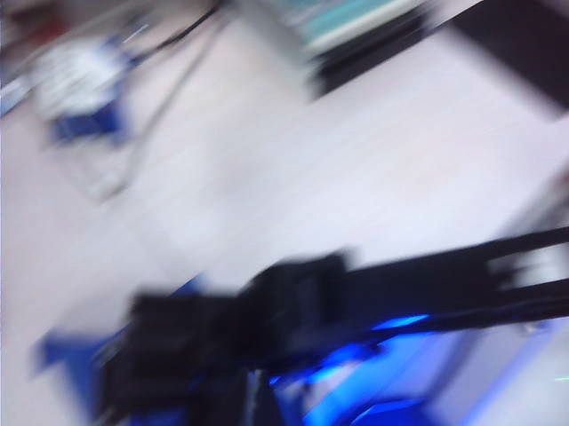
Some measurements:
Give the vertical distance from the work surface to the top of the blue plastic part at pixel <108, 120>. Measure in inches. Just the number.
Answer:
0.9
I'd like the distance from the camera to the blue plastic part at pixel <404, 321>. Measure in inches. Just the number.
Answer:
7.5
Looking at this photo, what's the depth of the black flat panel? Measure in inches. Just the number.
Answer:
29.6
